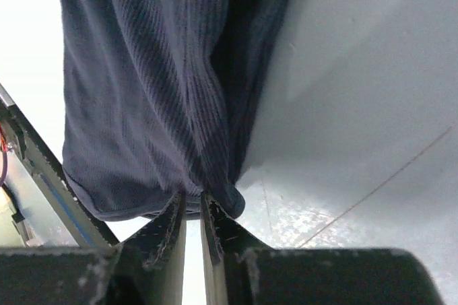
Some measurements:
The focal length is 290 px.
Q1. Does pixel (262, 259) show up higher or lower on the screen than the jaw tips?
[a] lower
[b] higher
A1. a

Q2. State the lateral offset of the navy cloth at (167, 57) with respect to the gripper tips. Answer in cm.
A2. 1.1 centimetres left

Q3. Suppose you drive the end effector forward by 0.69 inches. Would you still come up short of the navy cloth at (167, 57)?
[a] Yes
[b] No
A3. a

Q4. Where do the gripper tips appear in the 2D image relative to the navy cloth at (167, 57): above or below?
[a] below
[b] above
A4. a

